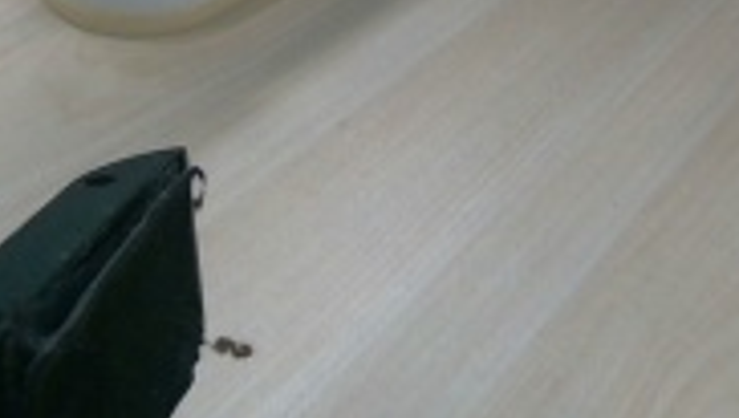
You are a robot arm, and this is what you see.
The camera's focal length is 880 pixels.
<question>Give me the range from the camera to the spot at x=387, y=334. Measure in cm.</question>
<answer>21.4 cm.</answer>
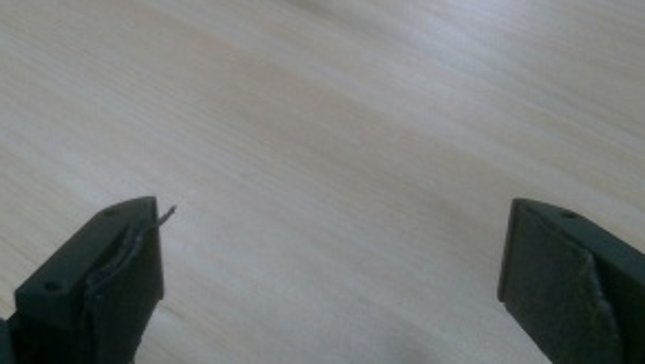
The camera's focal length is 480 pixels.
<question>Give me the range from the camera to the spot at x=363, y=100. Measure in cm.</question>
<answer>17.6 cm.</answer>
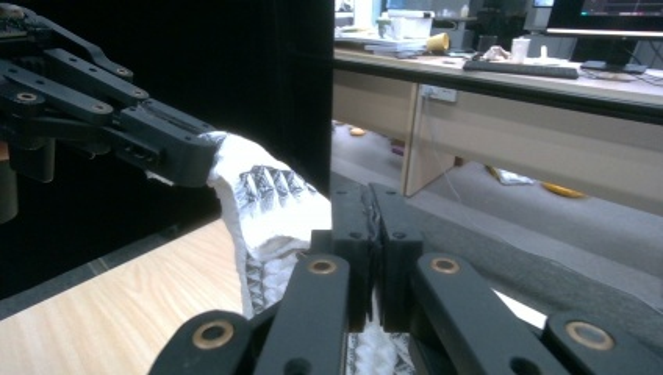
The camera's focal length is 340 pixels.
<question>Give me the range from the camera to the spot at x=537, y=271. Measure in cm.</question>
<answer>142.5 cm.</answer>
